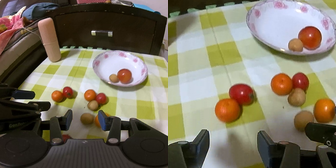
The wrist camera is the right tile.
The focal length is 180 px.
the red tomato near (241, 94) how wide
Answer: around 3.5 cm
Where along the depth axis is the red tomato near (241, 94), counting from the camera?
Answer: around 23.6 cm
